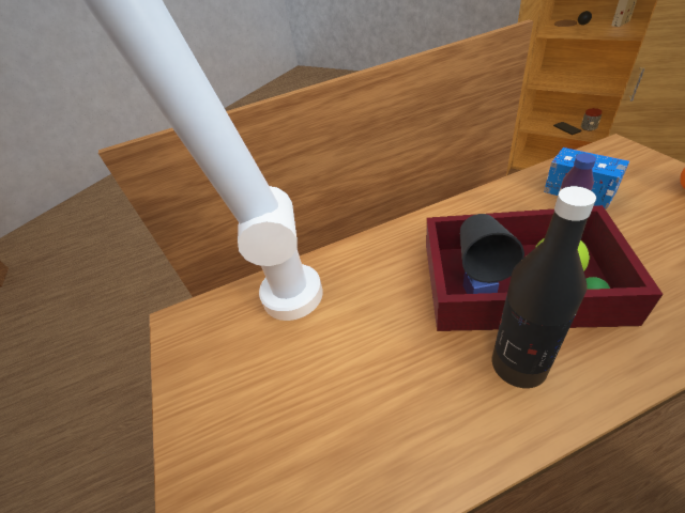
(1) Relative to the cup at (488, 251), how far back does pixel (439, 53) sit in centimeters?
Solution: 35.0 centimetres
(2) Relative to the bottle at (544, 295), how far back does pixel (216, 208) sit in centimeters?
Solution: 63.6 centimetres
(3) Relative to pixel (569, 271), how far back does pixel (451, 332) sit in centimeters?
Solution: 22.3 centimetres
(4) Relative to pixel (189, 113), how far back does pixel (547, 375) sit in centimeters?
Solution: 9.8 centimetres
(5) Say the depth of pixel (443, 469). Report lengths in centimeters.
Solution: 47.4 centimetres
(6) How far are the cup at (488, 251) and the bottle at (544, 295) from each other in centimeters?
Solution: 26.5 centimetres
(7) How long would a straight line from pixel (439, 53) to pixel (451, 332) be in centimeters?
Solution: 77.7 centimetres
